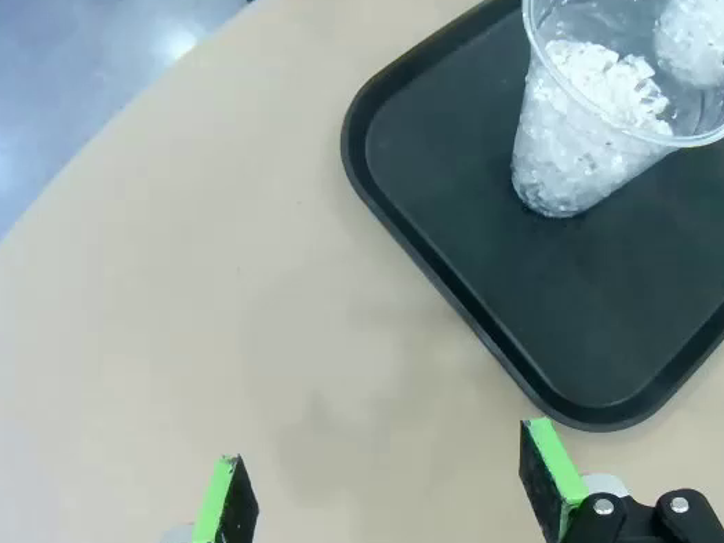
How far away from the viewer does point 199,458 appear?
30.6 centimetres

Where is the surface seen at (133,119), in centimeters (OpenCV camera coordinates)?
(-17.5, -11.9, 34.3)

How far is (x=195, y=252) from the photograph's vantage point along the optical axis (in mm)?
328

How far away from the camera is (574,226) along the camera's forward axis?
28.8cm

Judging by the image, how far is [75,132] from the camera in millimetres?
1489

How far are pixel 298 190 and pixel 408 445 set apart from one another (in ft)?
0.58

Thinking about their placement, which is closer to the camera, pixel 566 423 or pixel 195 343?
pixel 566 423

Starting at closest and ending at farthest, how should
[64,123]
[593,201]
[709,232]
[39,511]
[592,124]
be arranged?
1. [592,124]
2. [593,201]
3. [709,232]
4. [39,511]
5. [64,123]

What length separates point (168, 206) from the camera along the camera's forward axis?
33.4 cm

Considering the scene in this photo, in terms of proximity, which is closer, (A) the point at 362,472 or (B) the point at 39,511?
(A) the point at 362,472

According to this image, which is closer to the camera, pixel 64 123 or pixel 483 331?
pixel 483 331

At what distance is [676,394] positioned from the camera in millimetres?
263

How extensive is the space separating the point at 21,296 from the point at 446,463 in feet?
1.14

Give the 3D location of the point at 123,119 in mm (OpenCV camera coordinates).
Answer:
(-184, -120, 344)

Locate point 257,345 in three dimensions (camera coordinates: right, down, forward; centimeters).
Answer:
(-6.8, 4.7, 31.3)

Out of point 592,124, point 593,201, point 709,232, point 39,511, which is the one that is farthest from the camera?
point 39,511

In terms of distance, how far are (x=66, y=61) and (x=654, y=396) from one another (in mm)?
2031

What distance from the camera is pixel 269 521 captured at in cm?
29.2

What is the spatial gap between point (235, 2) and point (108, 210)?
1.43 meters

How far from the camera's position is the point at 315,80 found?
33.0 cm

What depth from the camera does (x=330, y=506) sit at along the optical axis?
0.29m

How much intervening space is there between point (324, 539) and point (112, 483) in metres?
0.17

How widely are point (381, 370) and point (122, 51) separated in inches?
67.25
